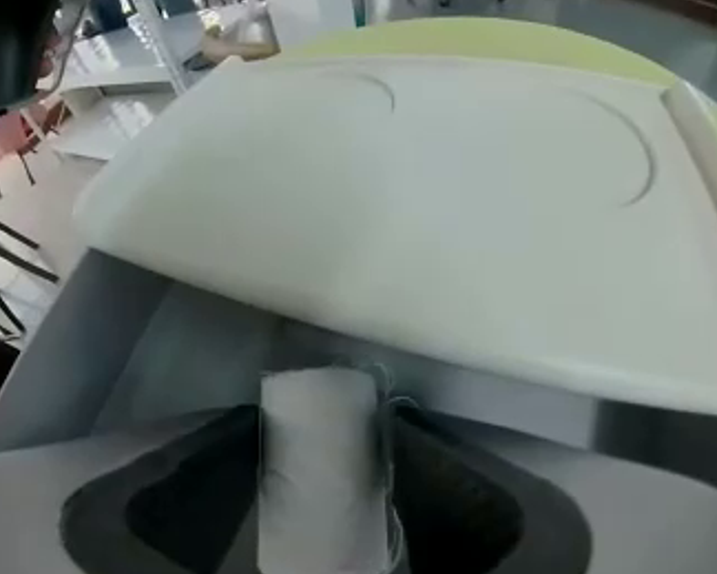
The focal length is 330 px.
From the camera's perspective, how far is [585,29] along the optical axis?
131.9cm

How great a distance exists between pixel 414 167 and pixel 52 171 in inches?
115.28

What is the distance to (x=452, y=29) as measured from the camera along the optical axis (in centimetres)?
35.3

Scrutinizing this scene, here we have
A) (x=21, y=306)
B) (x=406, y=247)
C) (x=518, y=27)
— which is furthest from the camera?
(x=21, y=306)

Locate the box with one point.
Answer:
(144,349)

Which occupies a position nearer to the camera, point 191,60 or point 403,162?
point 403,162

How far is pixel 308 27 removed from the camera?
0.94 metres

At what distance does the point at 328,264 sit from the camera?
0.308 feet

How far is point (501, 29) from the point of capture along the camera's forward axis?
344 millimetres

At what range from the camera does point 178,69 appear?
761 millimetres

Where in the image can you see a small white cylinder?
(321, 488)

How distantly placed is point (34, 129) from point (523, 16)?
10.927 feet

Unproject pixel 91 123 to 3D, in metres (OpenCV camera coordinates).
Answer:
(-1.913, -1.144, 1.791)

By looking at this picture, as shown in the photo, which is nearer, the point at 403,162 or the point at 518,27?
the point at 403,162

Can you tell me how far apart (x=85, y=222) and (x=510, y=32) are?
1.595ft

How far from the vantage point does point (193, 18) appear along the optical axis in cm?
103.7

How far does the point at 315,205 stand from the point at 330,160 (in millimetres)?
21

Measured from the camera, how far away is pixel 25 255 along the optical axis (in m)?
1.42

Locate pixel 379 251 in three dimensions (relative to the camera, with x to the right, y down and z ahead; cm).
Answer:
(0.6, -1.0, 9.4)
